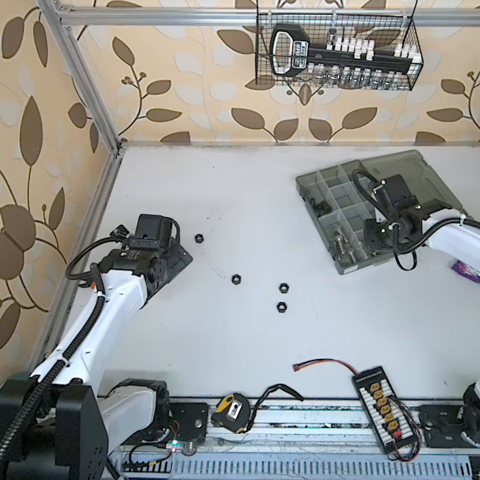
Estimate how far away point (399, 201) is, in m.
0.745
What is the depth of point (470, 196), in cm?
109.4
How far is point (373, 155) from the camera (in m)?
1.195
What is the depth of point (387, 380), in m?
0.793
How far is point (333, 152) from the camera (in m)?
1.230
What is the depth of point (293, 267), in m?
0.969
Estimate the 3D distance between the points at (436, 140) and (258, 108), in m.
0.572
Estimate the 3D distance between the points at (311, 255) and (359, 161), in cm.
32.5
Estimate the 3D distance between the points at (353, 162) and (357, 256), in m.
0.283
